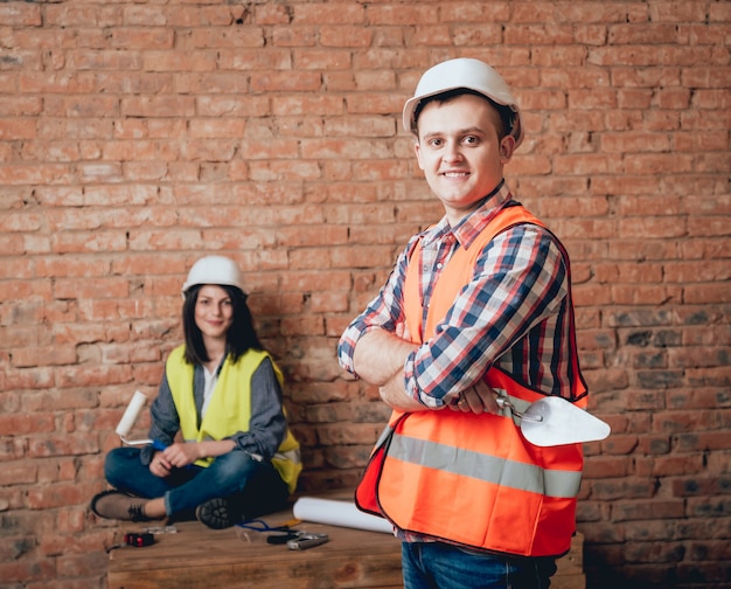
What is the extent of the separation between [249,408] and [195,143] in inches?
43.7

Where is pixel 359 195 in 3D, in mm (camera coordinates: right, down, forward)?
(-27, -414, 3143)

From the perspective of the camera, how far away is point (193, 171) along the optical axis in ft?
10.2

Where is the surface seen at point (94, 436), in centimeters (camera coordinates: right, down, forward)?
(-112, 58, 308)

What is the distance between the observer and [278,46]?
3102 millimetres

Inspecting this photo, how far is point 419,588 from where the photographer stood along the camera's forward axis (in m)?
1.39

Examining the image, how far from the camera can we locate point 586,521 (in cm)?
321

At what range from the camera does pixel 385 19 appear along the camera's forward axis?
3123mm

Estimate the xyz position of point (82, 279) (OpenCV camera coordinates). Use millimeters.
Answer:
(-1157, -60, 3061)

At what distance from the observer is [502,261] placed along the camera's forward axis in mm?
1273

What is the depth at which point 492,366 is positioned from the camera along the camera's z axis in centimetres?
132

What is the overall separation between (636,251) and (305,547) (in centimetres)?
185

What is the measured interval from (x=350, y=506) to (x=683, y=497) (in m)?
1.53

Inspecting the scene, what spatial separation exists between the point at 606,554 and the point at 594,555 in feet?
0.17

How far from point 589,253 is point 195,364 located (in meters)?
1.71

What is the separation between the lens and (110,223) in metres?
3.07

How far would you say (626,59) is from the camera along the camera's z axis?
3.18 m

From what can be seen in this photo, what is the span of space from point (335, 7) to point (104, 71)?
0.98 metres
